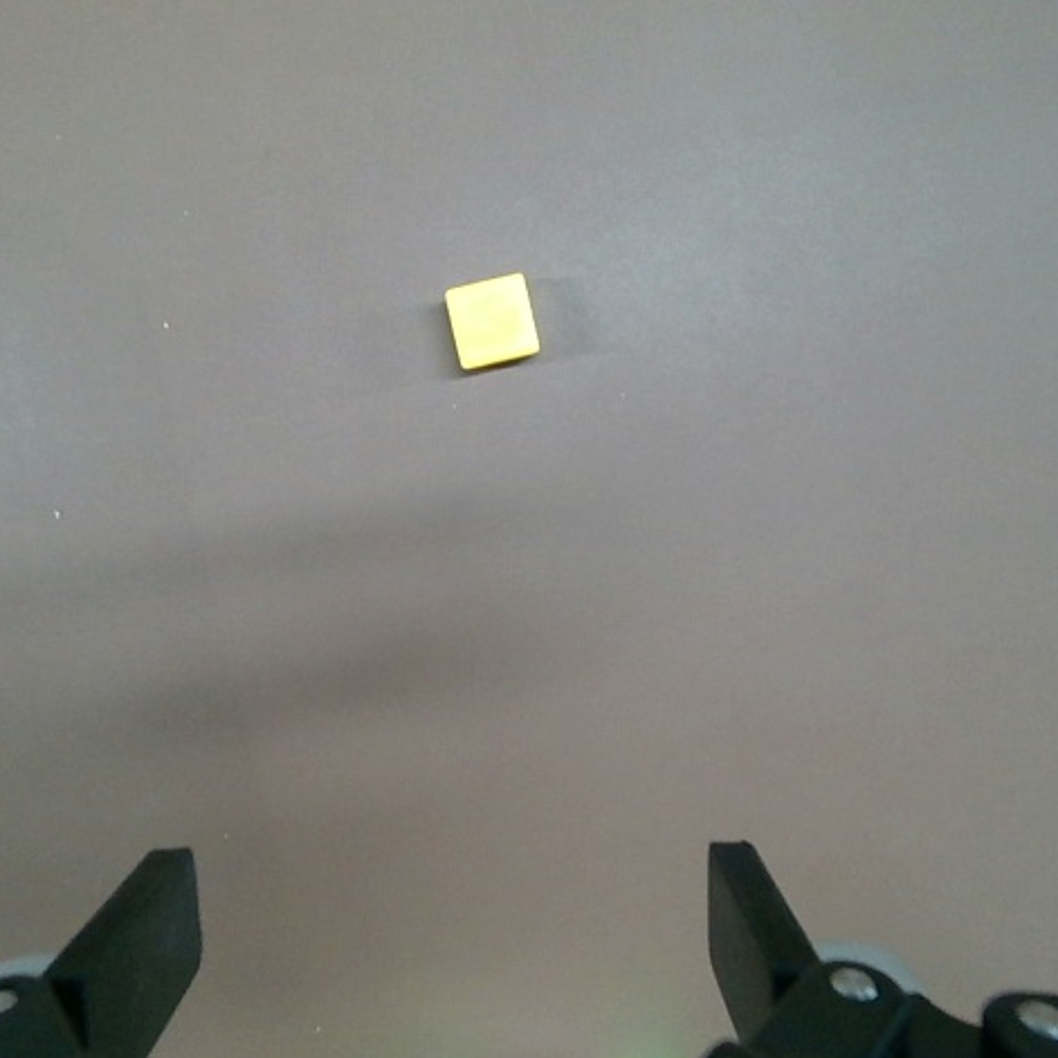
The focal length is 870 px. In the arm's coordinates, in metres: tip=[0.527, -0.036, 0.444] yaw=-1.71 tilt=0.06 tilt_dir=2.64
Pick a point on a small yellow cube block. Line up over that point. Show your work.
Small yellow cube block: at (493, 324)
Going straight down, the gripper lands at: (503, 518)
Offset right in the picture: about -0.004 m
Offset up in the picture: about 0.128 m
Picture right, in the arm's axes = (cos(yaw), sin(yaw)) = (cos(-1.71), sin(-1.71)) = (-0.139, -0.990)
Picture up, in the arm's axes = (-sin(yaw), cos(yaw)) = (0.990, -0.139)
Move = offset right * picture right + offset up * picture up = -0.004 * (-0.139, -0.990) + 0.128 * (0.990, -0.139) = (0.127, -0.014) m
Target = tip + move = (0.527, -0.036) + (0.127, -0.014) = (0.654, -0.050) m
Distance to move = sqrt(0.127^2 + (-0.014)^2) = 0.128 m
Lined up already (within 0.02 m)? 0.128 >= 0.02, so no
